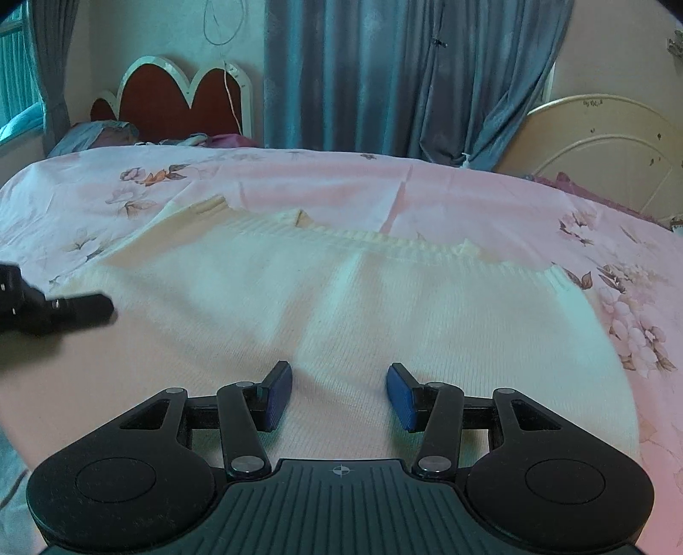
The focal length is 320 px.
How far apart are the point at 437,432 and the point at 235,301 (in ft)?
0.435

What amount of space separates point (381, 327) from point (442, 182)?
27.7 centimetres

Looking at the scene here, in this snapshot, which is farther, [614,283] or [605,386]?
[614,283]

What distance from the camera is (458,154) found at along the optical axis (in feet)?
4.332

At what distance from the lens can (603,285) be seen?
0.240m

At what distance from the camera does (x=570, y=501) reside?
38 mm

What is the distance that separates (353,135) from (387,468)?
1553mm

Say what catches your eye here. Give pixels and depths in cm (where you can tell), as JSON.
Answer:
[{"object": "pale pink bedsheet", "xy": [448, 188], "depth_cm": 35.7}, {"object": "pink floral bedsheet", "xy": [469, 200], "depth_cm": 34.1}, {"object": "curtains", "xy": [363, 72], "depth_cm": 117.5}, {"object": "cream knitted sweater", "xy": [384, 316], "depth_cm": 18.3}, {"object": "headboard", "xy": [179, 98], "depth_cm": 139.9}, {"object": "wall", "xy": [149, 33]}]

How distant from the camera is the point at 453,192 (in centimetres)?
34.9

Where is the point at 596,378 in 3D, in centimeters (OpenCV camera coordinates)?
(16.3, 5.3, 15.0)

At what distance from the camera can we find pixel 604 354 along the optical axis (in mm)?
163

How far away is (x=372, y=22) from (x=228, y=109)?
86.3 cm

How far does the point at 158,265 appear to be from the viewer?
0.700ft

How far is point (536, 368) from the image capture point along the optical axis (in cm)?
15.6

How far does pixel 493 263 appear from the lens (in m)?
0.244

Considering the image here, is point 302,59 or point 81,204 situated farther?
point 302,59

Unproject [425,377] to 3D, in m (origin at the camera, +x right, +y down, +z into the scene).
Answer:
(0.038, 0.037, 0.137)

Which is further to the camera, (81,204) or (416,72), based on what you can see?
(416,72)
